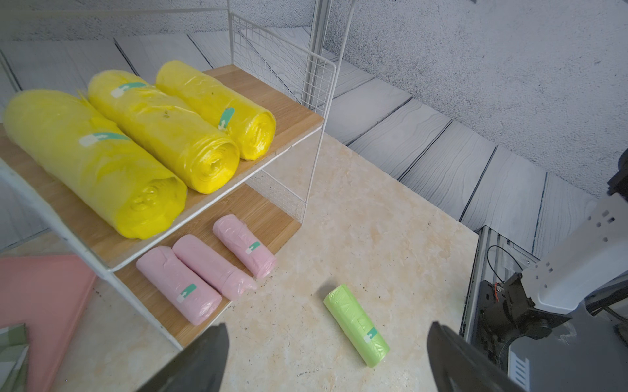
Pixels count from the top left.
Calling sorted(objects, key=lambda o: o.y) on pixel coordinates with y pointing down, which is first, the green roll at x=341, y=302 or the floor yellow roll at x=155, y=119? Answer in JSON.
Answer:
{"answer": "the floor yellow roll"}
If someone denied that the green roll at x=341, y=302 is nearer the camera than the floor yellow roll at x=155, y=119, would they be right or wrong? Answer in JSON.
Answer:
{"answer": "right"}
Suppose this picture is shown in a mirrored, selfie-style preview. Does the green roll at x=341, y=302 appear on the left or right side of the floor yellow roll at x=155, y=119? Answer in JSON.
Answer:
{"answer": "left"}
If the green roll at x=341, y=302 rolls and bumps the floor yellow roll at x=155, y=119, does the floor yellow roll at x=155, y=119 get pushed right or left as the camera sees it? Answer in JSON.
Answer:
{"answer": "left"}
